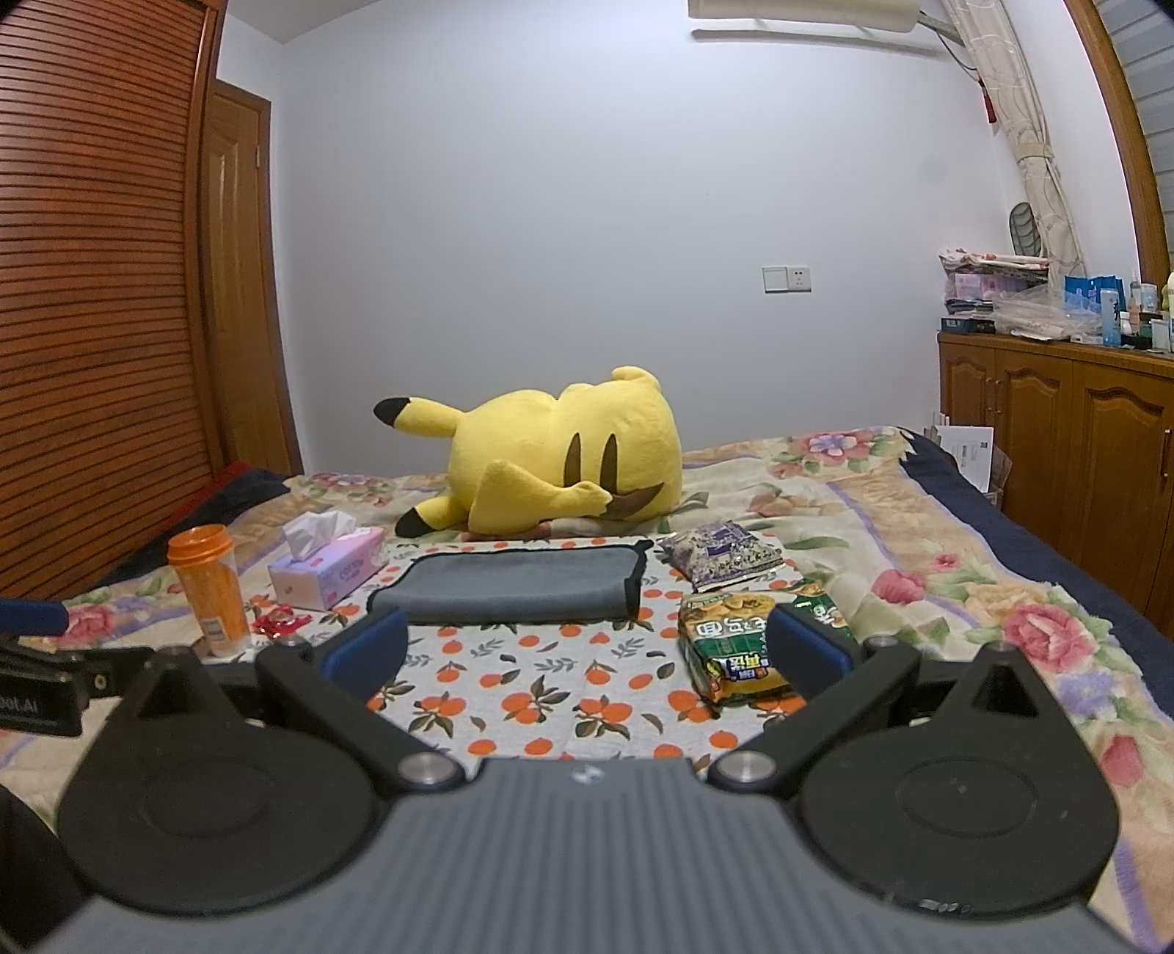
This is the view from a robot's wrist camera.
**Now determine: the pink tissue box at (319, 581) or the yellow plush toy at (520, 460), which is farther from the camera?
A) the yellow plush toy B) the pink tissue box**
A) the yellow plush toy

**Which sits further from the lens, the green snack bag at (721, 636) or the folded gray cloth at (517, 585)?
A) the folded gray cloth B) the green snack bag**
A) the folded gray cloth

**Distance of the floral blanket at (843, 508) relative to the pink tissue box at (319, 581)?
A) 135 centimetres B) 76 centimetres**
B) 76 centimetres

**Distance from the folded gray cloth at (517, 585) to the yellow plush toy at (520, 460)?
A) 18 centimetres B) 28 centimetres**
B) 28 centimetres

